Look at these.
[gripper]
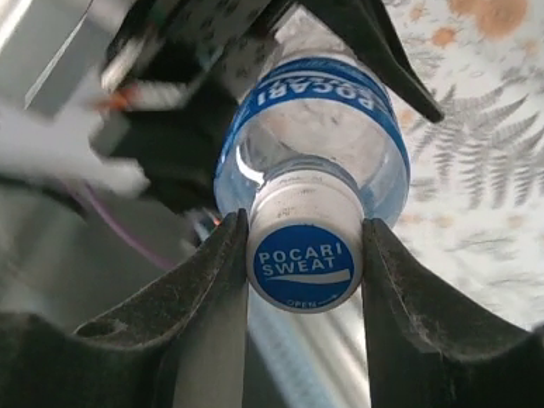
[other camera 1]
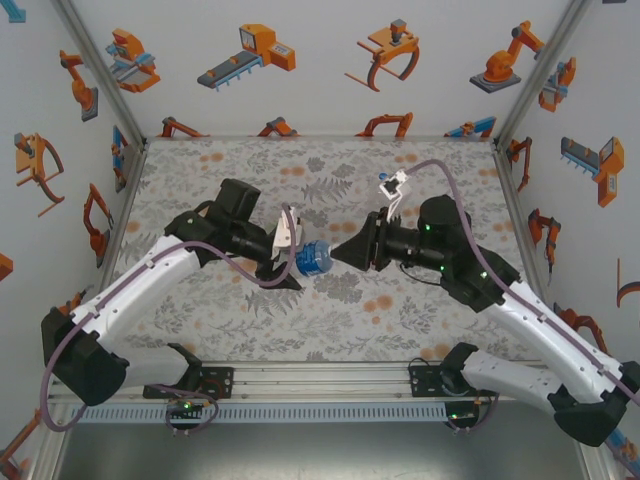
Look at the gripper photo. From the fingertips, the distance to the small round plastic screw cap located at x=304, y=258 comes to 4 cm.
